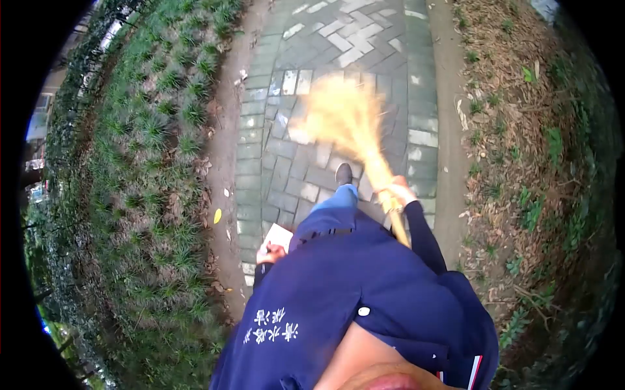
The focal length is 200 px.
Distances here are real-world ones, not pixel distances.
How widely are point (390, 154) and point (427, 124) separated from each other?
1.258 feet

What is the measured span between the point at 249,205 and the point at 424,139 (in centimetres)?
143.2

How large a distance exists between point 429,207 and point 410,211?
932 millimetres

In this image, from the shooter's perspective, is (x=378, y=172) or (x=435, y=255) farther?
(x=378, y=172)

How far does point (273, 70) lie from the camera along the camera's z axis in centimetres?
143.0

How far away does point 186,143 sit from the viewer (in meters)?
1.329

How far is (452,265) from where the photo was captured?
1429mm

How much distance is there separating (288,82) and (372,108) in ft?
2.939

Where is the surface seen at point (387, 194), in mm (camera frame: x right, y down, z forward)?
(184, -27, 588)

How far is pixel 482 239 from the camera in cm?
127.0

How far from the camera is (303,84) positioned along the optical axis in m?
1.367

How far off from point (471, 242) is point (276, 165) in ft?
5.609

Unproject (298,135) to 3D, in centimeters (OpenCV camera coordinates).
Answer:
(-20.0, -49.3, 137.6)

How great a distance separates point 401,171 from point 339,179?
429 mm

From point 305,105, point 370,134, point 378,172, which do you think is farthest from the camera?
point 305,105

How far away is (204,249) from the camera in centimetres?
154.0

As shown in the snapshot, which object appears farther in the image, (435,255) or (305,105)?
(305,105)

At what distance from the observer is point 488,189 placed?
1.224 metres

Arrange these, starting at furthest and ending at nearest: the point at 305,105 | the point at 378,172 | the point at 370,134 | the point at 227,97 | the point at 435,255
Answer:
the point at 227,97 > the point at 305,105 > the point at 370,134 > the point at 378,172 > the point at 435,255

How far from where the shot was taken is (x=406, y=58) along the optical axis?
1253 mm

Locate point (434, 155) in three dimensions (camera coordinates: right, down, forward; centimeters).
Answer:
(78.3, -34.6, 126.6)

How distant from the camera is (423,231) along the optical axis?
486mm

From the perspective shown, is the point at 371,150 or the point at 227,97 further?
the point at 227,97
